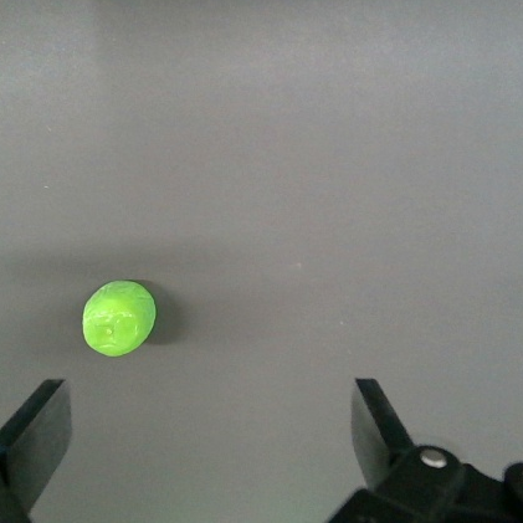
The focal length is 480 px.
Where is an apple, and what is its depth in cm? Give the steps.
Pixel: (119, 317)
Endpoints: (89, 346), (146, 289)
Size in the image = √((146 − 89)² + (346 − 289)²) = 81 px
Actual size ≈ 8.4 cm
Distance from the camera = focal length × actual size ÷ size in the image = 480 × 8.4 ÷ 81 = 49.8 cm
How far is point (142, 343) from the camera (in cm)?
56.6
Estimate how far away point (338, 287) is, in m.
0.547
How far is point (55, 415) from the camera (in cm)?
14.2
